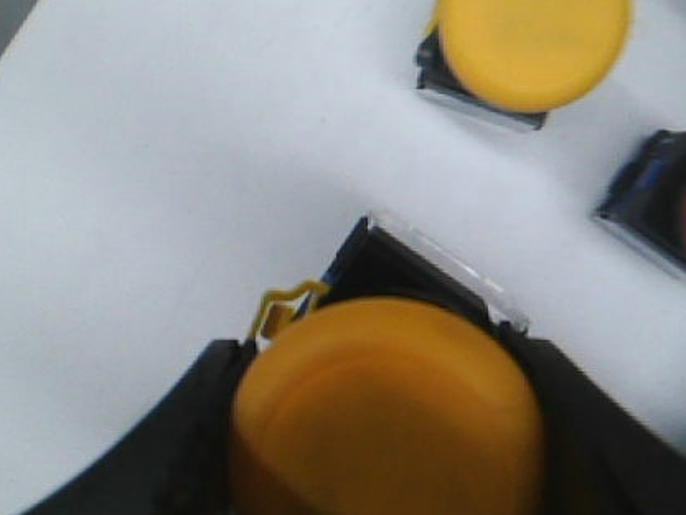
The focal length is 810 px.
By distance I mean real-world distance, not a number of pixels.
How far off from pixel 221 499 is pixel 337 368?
2.1 centimetres

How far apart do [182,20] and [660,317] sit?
16.5cm

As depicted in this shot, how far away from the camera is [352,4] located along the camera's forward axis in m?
0.232

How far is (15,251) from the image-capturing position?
24.3 centimetres

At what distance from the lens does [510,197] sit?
9.28 inches

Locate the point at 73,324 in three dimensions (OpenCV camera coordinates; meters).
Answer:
(-0.079, 0.019, 0.245)

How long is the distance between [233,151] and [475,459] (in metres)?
0.159

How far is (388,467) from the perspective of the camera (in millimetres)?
97

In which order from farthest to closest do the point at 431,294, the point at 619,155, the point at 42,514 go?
the point at 619,155 > the point at 431,294 > the point at 42,514

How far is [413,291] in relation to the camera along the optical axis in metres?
0.152

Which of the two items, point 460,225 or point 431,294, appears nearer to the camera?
point 431,294

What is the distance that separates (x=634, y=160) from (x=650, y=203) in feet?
0.106

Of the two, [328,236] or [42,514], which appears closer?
[42,514]

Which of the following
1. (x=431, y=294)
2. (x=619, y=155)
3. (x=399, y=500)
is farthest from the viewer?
(x=619, y=155)

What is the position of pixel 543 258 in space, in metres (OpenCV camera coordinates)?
(0.059, 0.000, 0.237)

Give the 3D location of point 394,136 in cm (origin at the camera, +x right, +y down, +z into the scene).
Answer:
(1.5, -3.6, 23.6)

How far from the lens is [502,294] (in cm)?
23.9

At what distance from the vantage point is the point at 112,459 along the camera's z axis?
3.41 inches

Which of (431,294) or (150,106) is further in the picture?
(150,106)

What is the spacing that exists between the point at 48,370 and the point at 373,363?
17.5 centimetres

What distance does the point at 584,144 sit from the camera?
0.233 metres

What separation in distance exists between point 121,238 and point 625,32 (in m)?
0.153

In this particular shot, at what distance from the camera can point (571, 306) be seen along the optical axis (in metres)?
0.238
